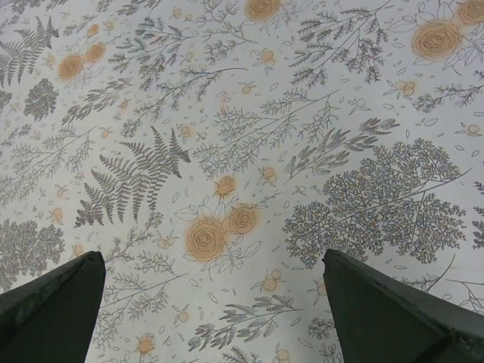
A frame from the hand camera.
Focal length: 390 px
[request] How far is the fabric at (374, 113) beyond where the jaws currently end, along the gripper axis?
[reply] 21.3 cm
[request] Left or right: where is the fabric at (374, 113) relative to the jaws?
[reply] right
